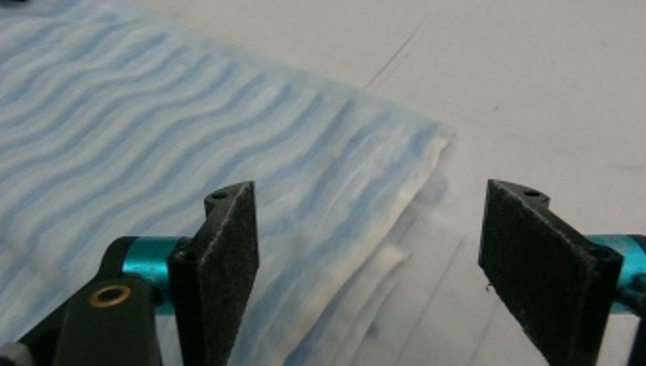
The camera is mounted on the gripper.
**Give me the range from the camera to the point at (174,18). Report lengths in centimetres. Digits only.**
26.4

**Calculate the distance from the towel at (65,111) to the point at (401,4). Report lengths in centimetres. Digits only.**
19.6

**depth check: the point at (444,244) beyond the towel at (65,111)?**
No.

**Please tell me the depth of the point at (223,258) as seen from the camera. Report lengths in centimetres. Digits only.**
8.0

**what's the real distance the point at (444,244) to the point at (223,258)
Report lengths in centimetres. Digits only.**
9.6

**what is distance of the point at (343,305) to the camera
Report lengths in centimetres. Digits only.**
14.1

